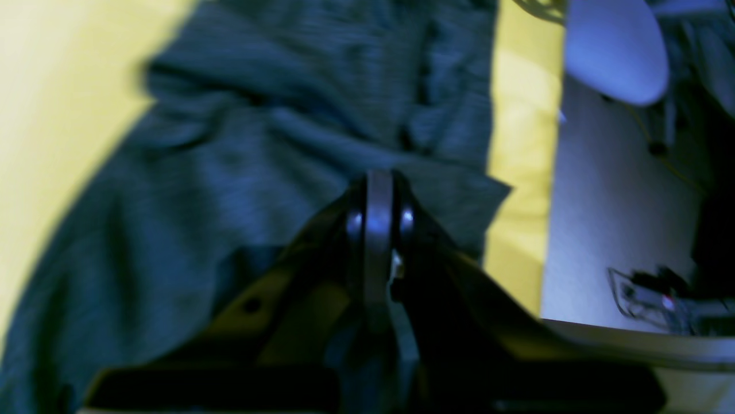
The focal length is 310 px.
Query: Could you estimate how far pixel <138, 45> is from the camera? Report lengths in millimetres.
Result: The depth is 161mm.
Query: which is deeper pixel <666, 350> or pixel <91, 284>
Result: I'd go with pixel <666, 350>.
Query: Checking: how far is pixel <234, 65> from my camera right now? Report lengths in millimetres.
Result: The camera is 174mm from pixel <234, 65>.
Query: Guess how far pixel <154, 194> is from the lens. Report lengths in millimetres.
Result: Its depth is about 146mm.
Query: distance from camera to pixel <313, 75>? Report lengths in millimetres.
Result: About 184mm.
Query: Could you estimate how far pixel <85, 212> is from the camera? Report lengths in millimetres.
Result: It's roughly 137mm from the lens.
